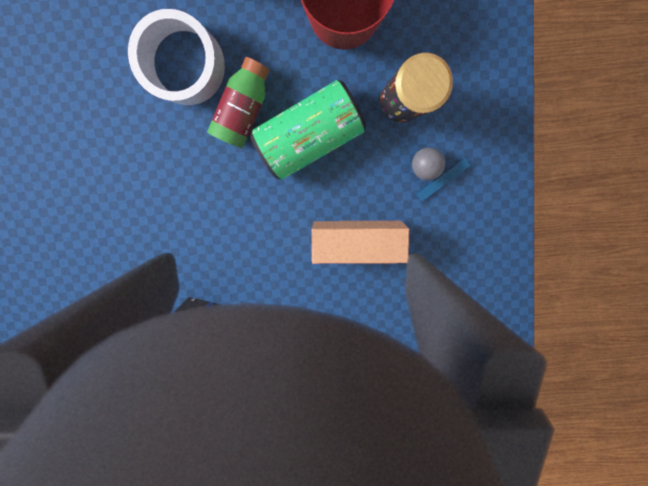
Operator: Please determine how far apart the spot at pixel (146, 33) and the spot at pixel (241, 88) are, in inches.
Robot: 4.7 inches
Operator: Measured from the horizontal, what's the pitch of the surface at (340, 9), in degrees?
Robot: 0 degrees
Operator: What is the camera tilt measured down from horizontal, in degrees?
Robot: 78 degrees
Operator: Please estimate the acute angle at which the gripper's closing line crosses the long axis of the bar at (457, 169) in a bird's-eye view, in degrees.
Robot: 38 degrees
